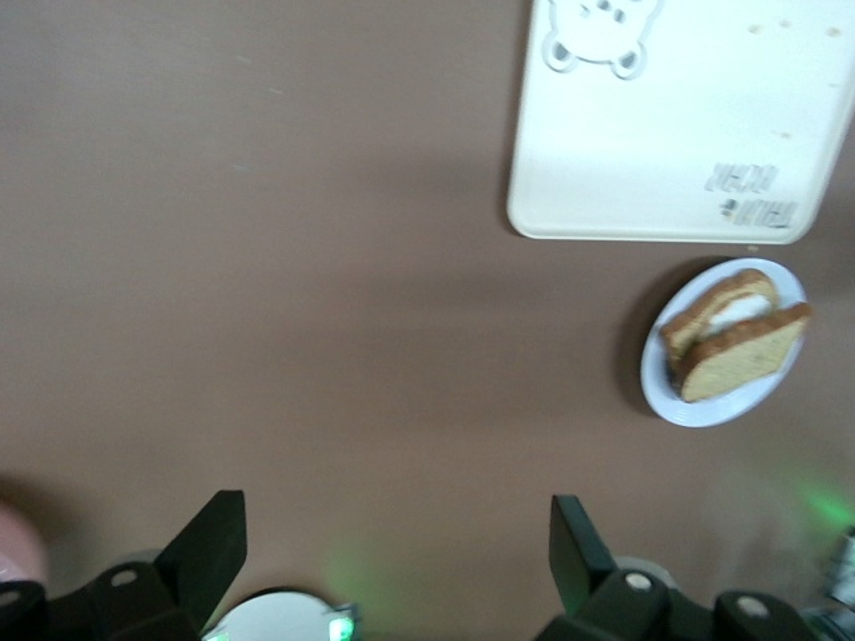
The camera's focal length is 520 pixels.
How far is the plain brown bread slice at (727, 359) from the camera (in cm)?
55.0
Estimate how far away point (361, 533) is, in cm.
63.1
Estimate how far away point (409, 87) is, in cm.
45.4
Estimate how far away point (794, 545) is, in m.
0.860
